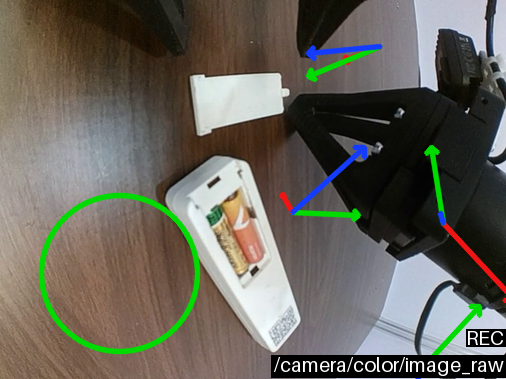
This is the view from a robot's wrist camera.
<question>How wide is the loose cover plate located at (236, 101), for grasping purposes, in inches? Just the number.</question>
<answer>1.0</answer>
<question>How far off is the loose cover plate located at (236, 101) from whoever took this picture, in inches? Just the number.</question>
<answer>5.1</answer>
